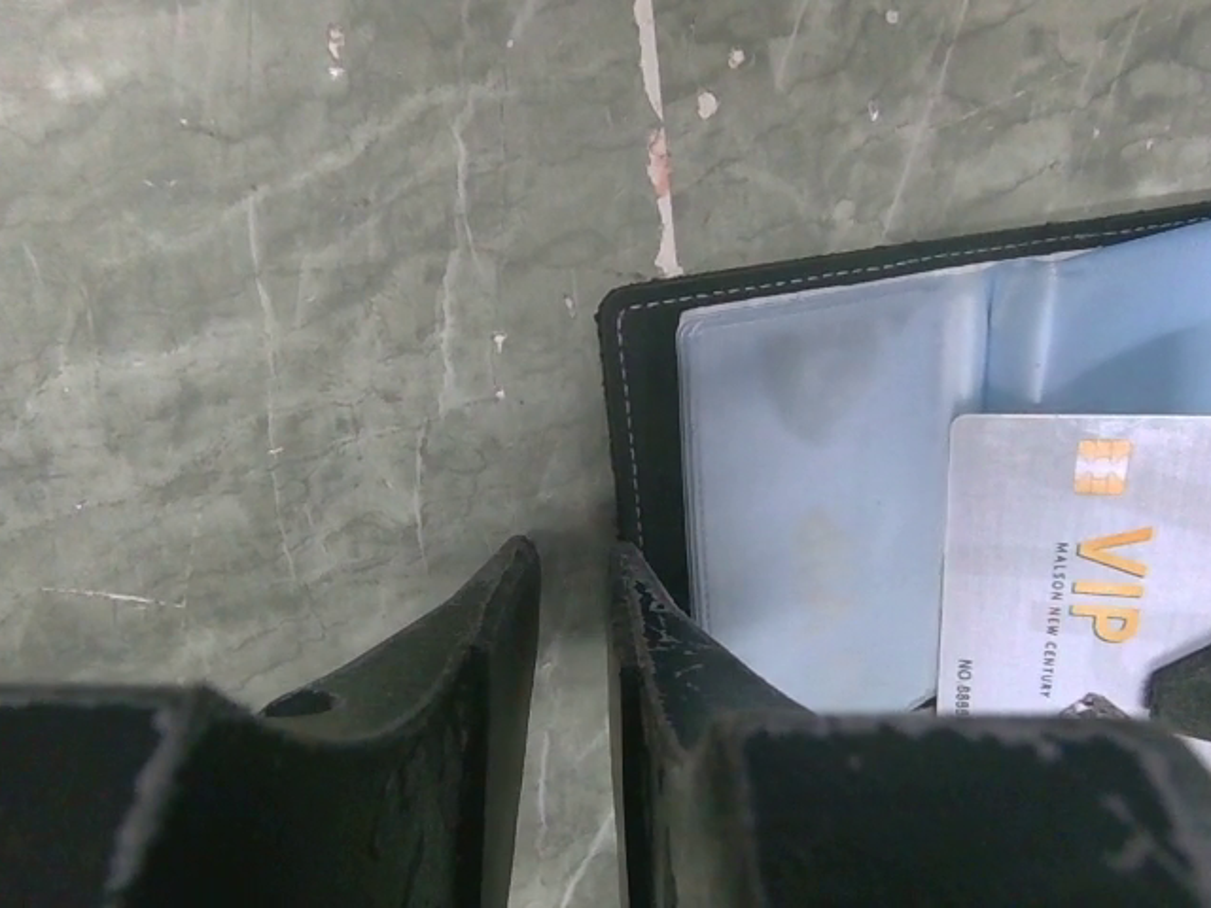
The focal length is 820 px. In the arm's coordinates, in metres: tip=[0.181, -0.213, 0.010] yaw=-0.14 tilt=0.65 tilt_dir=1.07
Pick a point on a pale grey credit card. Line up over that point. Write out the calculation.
Pale grey credit card: pixel (1111, 509)
Spot straight below the gripper: (564, 543)
Offset right in the picture ~ 0.100 m
Offset up in the picture ~ 0.007 m
Picture right, in the arm's axes = (cos(yaw), sin(yaw)) = (cos(-0.14), sin(-0.14)) = (0.990, -0.140)
Picture up, in the arm's axes = (-sin(yaw), cos(yaw)) = (0.140, 0.990)
Move = offset right * picture right + offset up * picture up = 0.100 * (0.990, -0.140) + 0.007 * (0.140, 0.990) = (0.100, -0.007) m
Goal = tip + move = (0.181, -0.213) + (0.100, -0.007) = (0.281, -0.220) m
Distance to move = sqrt(0.100**2 + (-0.007)**2) = 0.100 m
Lined up before moving (within 0.02 m)? 0.100 >= 0.02, so no
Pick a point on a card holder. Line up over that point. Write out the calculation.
Card holder: pixel (1117, 313)
Spot straight below the gripper: (564, 543)
Offset right in the picture ~ 0.107 m
Offset up in the picture ~ 0.042 m
Picture right, in the arm's axes = (cos(yaw), sin(yaw)) = (cos(-0.14), sin(-0.14)) = (0.990, -0.140)
Picture up, in the arm's axes = (-sin(yaw), cos(yaw)) = (0.140, 0.990)
Move = offset right * picture right + offset up * picture up = 0.107 * (0.990, -0.140) + 0.042 * (0.140, 0.990) = (0.112, 0.027) m
Goal = tip + move = (0.181, -0.213) + (0.112, 0.027) = (0.293, -0.186) m
Distance to move = sqrt(0.112**2 + 0.027**2) = 0.115 m
Lined up before moving (within 0.02 m)? 0.115 >= 0.02, so no
